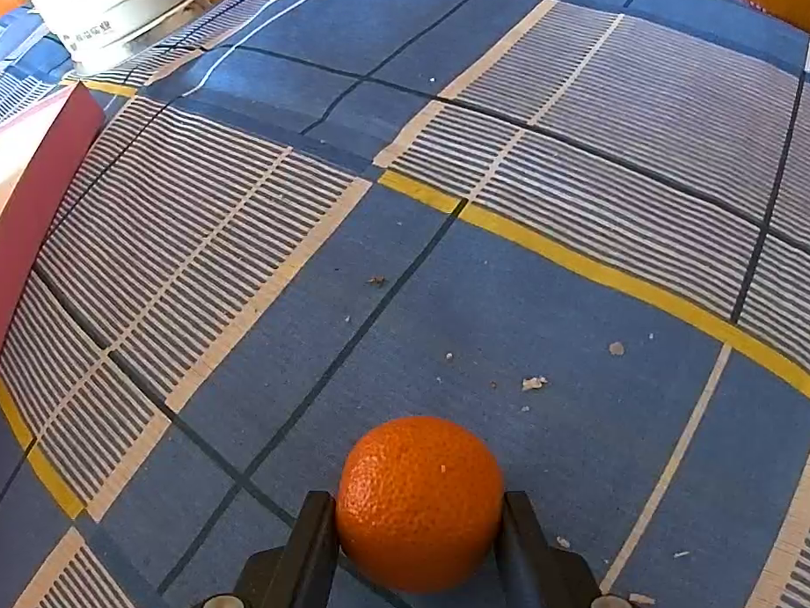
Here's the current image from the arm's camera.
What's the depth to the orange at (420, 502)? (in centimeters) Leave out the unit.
10.3
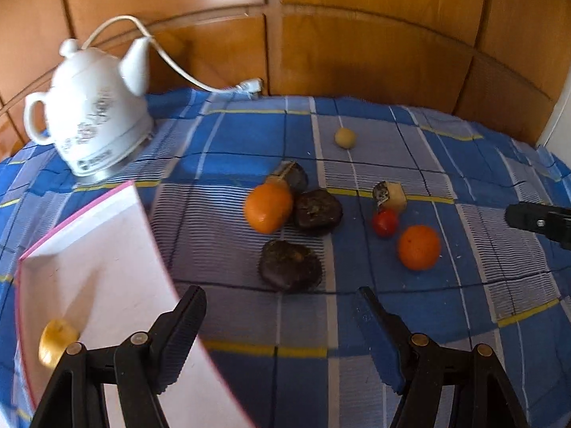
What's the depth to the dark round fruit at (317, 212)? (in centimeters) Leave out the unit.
20.4
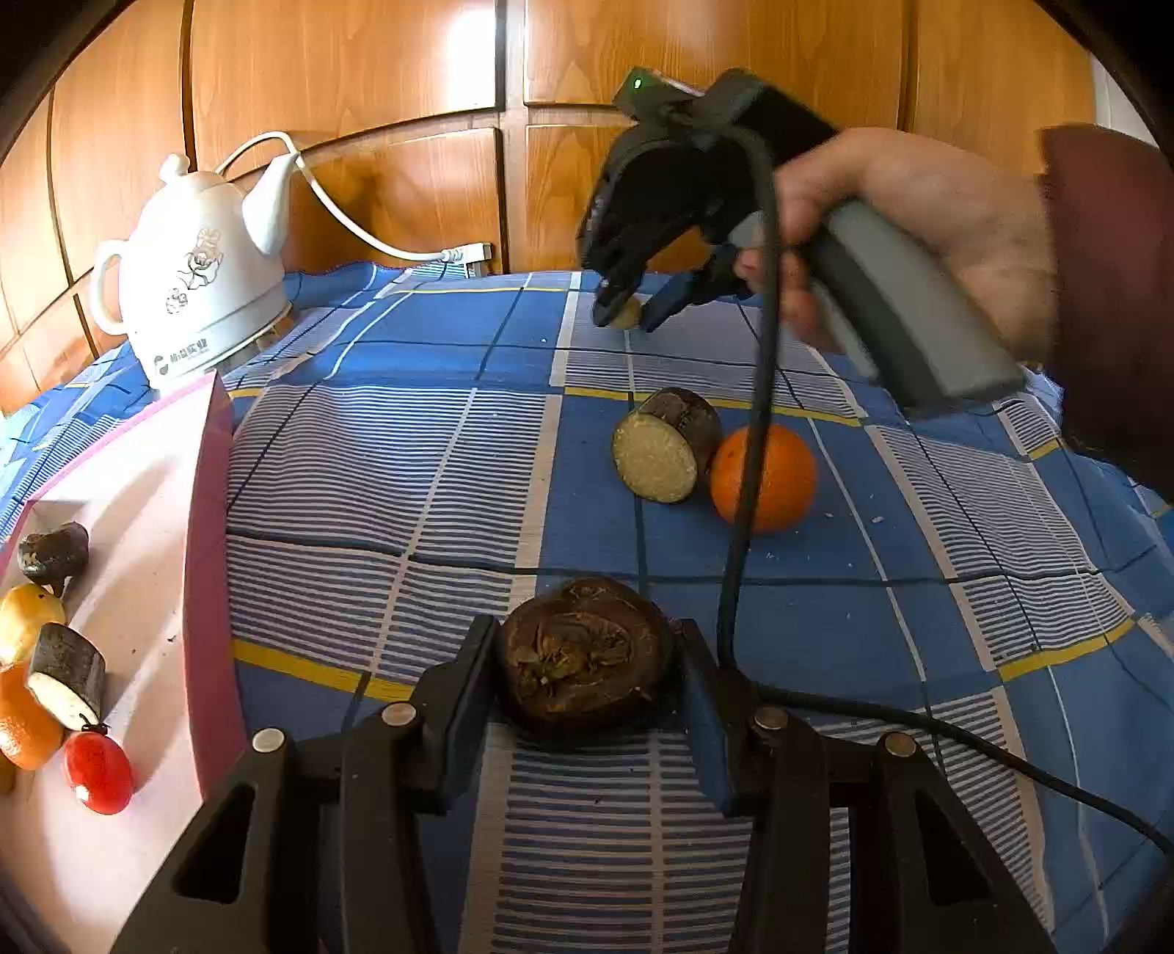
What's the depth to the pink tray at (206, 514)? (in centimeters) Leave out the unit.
12.1
